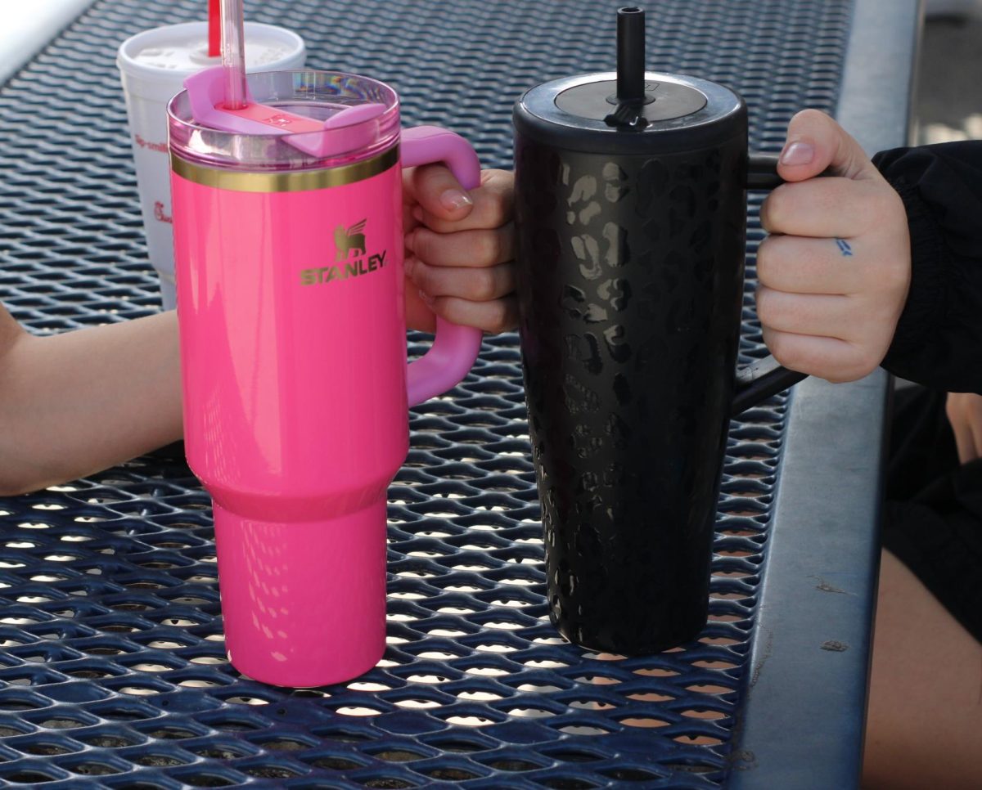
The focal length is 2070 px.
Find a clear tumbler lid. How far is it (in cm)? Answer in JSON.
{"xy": [296, 102], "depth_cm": 94.3}
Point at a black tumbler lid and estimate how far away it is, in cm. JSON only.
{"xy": [630, 106], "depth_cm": 91.4}
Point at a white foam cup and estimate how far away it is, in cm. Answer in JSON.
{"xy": [147, 112], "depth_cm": 117.1}
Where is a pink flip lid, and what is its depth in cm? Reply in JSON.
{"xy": [281, 121], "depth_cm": 88.6}
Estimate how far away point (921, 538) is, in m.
1.382
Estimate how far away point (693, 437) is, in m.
0.954
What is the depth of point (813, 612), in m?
0.994
